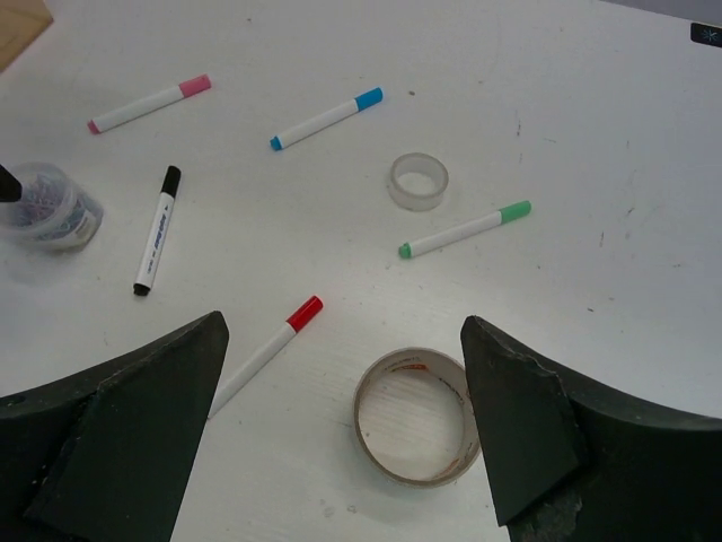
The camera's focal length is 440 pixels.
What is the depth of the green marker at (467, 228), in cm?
39.3
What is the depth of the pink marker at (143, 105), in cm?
42.0
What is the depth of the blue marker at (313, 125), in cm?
44.0
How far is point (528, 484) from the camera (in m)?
0.094
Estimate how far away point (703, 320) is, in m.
0.349
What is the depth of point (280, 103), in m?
0.440
